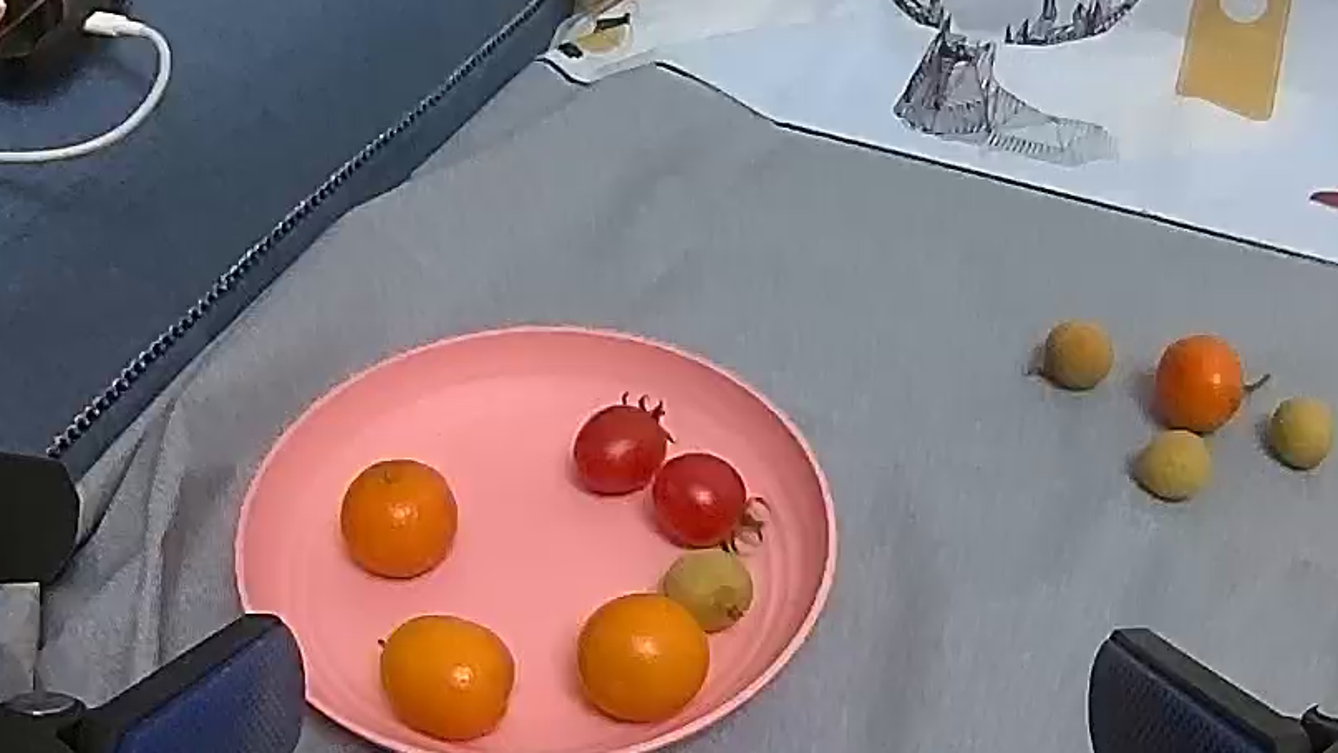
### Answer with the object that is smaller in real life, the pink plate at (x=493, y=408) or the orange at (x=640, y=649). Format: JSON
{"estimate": "orange"}

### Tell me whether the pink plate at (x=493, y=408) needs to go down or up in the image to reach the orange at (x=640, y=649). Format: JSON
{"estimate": "down"}

